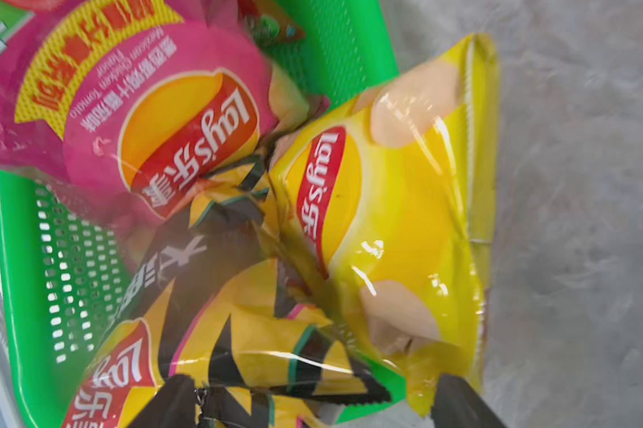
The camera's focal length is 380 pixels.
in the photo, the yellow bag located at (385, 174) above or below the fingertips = above
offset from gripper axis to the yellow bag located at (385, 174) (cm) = right: 3, up: 2
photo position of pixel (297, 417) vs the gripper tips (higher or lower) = lower
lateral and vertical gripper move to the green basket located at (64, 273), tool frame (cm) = left: 17, down: 8
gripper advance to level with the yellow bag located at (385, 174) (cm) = 8
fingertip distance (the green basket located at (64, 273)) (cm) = 24
